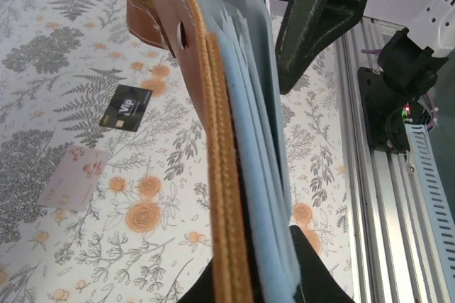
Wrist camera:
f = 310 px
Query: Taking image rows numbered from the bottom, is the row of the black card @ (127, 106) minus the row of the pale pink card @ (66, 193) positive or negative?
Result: positive
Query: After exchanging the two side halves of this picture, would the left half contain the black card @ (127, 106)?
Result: no
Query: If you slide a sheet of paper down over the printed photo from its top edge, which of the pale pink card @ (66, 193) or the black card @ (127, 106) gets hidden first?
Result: the black card
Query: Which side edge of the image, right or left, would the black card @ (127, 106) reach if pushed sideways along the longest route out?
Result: right
